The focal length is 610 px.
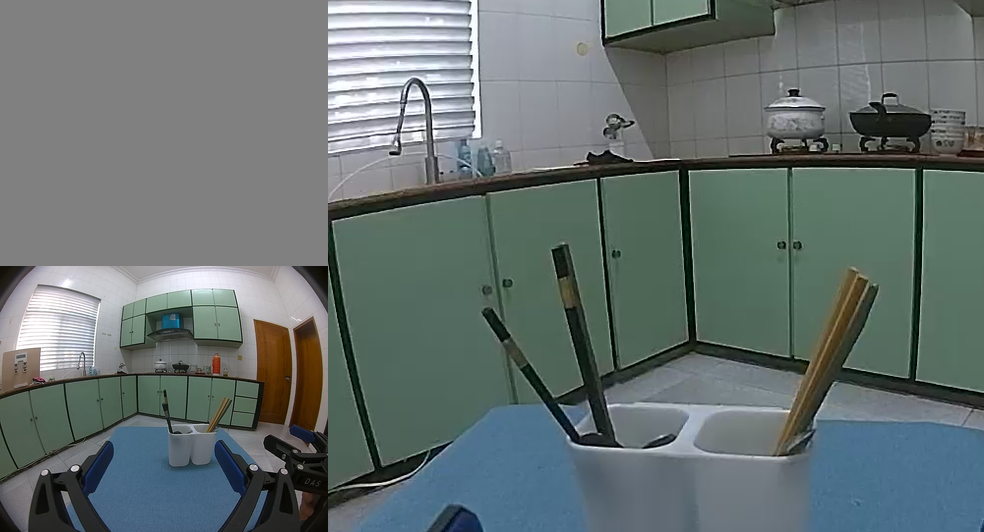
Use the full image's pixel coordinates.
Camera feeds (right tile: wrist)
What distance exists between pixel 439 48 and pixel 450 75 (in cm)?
11.7

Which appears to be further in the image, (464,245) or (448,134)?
(448,134)

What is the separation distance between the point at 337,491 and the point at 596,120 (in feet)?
6.176

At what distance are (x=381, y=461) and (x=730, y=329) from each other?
137.3 cm

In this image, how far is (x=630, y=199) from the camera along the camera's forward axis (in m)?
2.154

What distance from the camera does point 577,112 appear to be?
2.599 metres

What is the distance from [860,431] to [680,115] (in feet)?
8.432

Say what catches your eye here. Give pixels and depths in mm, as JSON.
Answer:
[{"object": "white two-compartment utensil holder", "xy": [696, 510], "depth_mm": 343}]

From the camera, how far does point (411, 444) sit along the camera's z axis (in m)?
1.569

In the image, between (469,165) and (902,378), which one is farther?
(469,165)

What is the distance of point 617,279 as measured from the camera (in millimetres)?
2127

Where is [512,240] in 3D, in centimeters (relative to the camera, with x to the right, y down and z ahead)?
(-43.0, -8.1, 177.8)

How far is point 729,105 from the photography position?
2.767m

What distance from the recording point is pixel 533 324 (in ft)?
6.071

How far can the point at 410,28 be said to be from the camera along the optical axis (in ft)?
6.600

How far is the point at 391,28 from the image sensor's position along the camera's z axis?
195.7 cm

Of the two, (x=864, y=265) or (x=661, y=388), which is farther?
(x=661, y=388)

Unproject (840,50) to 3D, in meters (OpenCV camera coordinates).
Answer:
(0.735, -0.920, 2.333)
